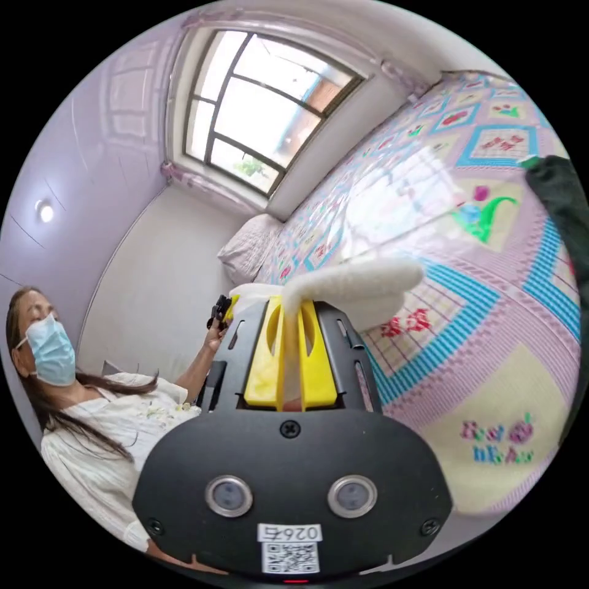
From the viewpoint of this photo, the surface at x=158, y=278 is 2307 mm away.
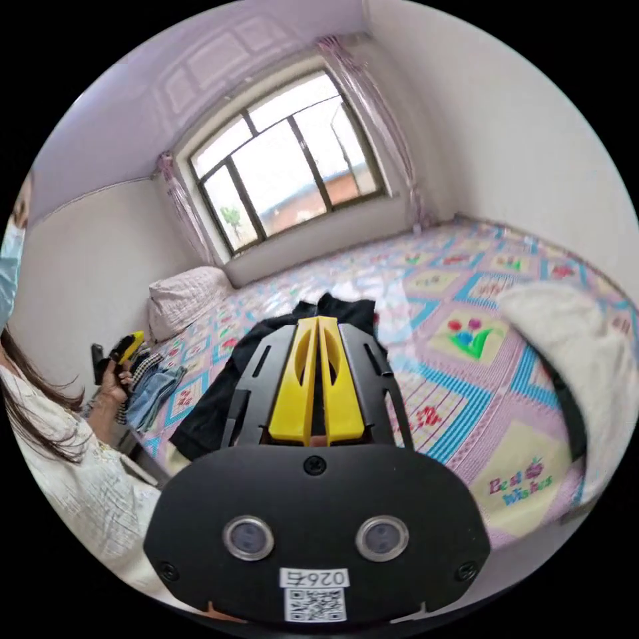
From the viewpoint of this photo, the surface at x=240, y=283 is 2527 mm away.
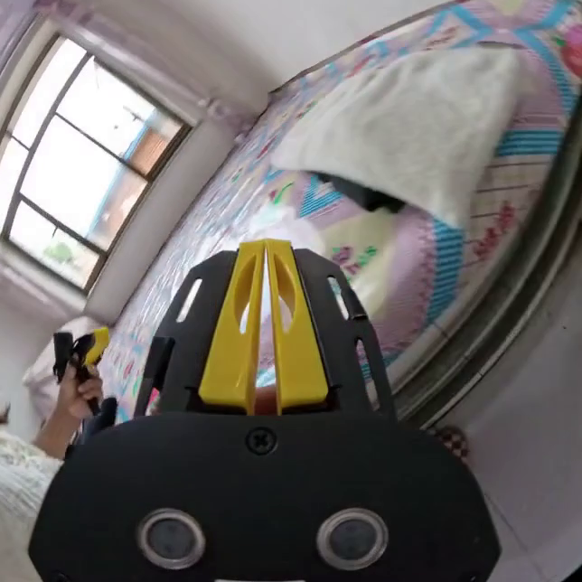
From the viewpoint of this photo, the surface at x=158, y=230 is 2216 mm away.
